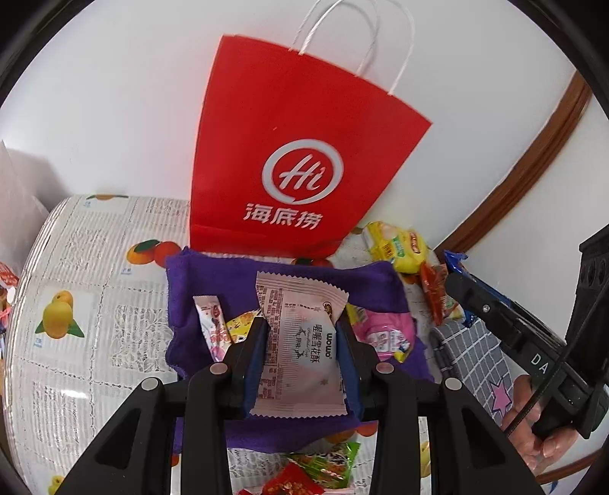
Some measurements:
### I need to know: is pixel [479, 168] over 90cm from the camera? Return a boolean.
false

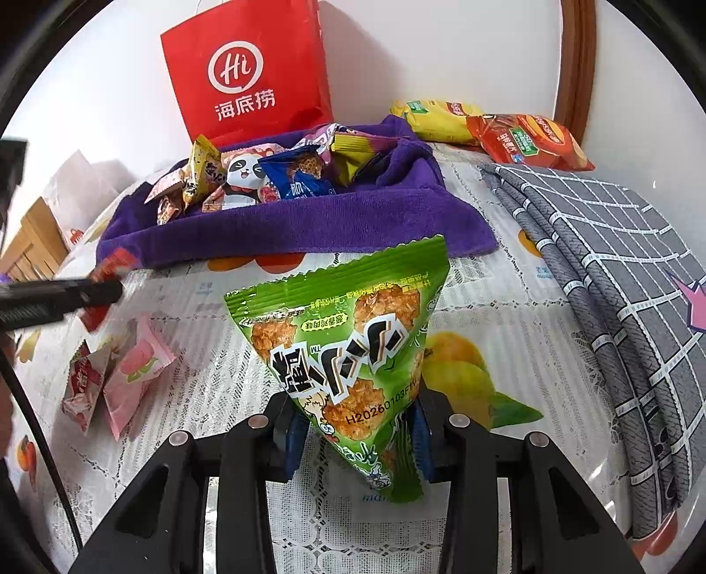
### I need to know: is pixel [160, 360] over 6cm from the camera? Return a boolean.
true

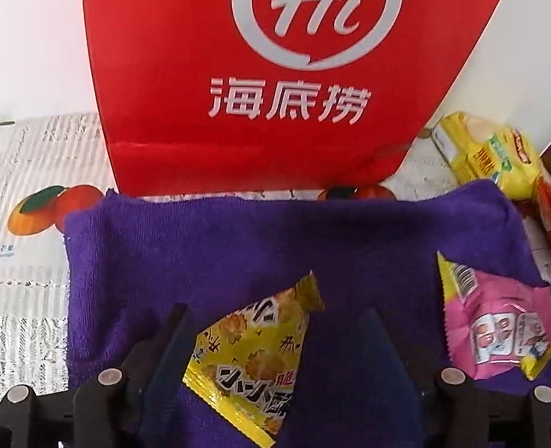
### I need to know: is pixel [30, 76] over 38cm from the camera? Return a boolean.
false

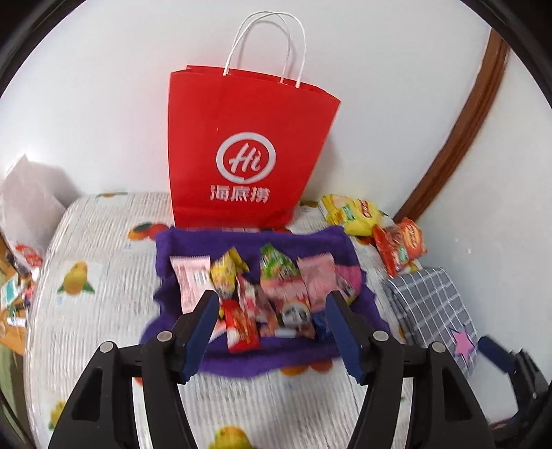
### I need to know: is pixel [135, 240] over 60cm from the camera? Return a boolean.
false

